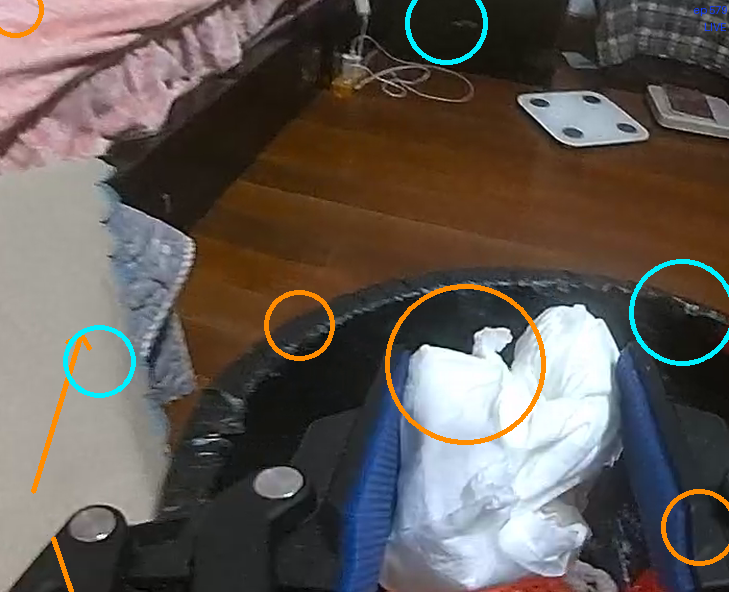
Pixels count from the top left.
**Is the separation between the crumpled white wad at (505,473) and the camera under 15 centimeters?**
yes

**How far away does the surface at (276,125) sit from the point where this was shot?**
143.6 centimeters

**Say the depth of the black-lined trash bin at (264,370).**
28.0 centimeters

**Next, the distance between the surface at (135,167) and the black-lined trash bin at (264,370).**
73.9 centimeters

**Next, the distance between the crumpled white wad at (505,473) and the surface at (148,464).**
21.5 centimeters

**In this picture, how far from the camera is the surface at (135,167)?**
91.6 centimeters

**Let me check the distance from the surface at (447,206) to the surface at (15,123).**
86.0 centimeters

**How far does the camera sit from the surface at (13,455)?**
26.0 centimeters

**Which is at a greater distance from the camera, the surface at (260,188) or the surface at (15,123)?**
the surface at (260,188)

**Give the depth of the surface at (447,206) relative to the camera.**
128.9 centimeters

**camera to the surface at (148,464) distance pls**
27.4 centimeters

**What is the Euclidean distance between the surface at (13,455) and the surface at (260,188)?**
109.2 centimeters

